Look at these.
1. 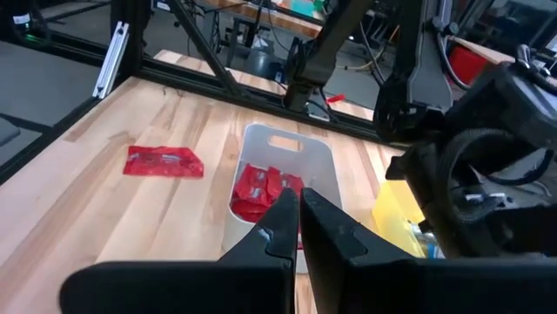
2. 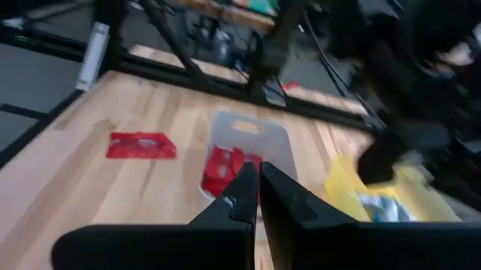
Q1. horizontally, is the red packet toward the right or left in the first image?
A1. left

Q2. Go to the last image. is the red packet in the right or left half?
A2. left

